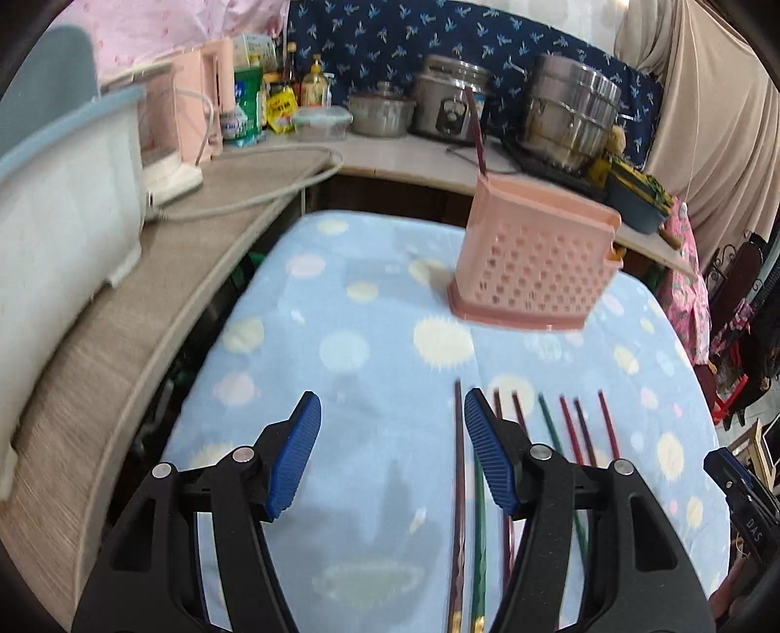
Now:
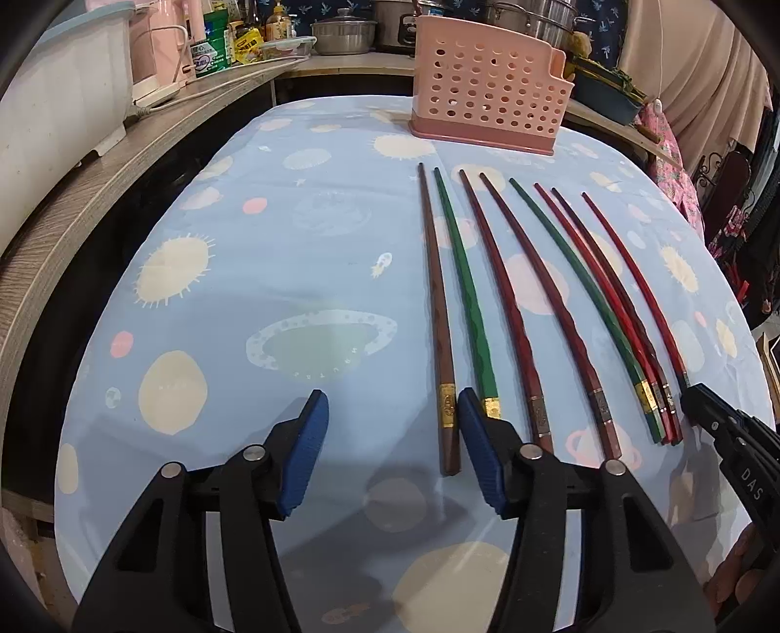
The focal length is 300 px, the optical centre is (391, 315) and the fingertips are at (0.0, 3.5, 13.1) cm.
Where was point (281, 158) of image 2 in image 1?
[317, 343]
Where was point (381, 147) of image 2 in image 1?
[421, 343]
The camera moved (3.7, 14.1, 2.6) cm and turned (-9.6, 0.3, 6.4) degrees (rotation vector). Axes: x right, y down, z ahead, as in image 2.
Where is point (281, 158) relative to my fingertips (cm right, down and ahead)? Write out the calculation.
Match in image 1: (317, 343)
Lens distortion: too large to triangulate
Estimated depth ≈ 24.8 cm
Right of the camera ≈ -10.6 cm
Down from the camera ≈ -15.2 cm
Offset = (right, down, depth) − fingertips = (-10.6, -15.2, 24.8) − (0.0, 3.5, 13.1) = (-10.6, -18.7, 11.7) cm
Between the fingers? no
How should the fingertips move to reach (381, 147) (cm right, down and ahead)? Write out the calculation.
Match in image 1: (421, 343)
Lens distortion: too large to triangulate
Estimated depth ≈ 26.5 cm
Right of the camera ≈ -0.9 cm
Down from the camera ≈ -16.8 cm
Offset = (right, down, depth) − fingertips = (-0.9, -16.8, 26.5) − (0.0, 3.5, 13.1) = (-0.9, -20.3, 13.4) cm
Between the fingers? no
